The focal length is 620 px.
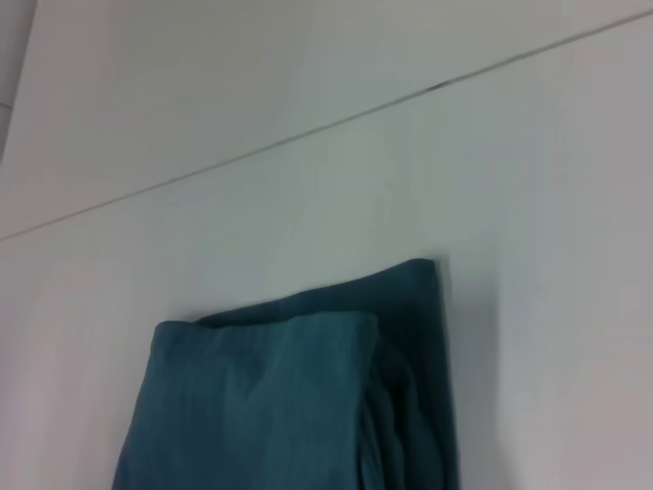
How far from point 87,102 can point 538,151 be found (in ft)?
1.949

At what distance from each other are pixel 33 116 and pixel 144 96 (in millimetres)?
277

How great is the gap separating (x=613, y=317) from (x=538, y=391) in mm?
52

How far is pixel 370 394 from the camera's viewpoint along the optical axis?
33.9cm

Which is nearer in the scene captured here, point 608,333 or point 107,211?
point 608,333

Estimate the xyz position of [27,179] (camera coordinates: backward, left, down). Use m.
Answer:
(-0.811, 0.397, -0.088)

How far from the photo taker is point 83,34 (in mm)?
828

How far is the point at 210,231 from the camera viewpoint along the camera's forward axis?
532mm

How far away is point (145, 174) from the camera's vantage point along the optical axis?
62.8 centimetres

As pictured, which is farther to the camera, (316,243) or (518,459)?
(316,243)

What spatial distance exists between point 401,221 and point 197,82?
0.313 meters

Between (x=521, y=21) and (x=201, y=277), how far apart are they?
1.022 feet

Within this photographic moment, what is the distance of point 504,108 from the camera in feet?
1.244

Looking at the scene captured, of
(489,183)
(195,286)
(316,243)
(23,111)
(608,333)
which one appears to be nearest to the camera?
(608,333)

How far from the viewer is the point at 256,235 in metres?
0.492

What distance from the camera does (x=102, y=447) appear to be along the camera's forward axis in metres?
0.541

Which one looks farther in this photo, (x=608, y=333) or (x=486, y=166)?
(x=486, y=166)

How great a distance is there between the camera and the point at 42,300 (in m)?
0.690

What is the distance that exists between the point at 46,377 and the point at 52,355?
22 mm

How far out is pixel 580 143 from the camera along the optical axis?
0.341 m

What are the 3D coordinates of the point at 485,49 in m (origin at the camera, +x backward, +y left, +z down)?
(-0.402, -0.099, -0.128)

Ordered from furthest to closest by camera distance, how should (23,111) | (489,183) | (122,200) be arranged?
(23,111)
(122,200)
(489,183)

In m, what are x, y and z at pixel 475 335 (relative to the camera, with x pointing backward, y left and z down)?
(-0.347, -0.080, 0.049)
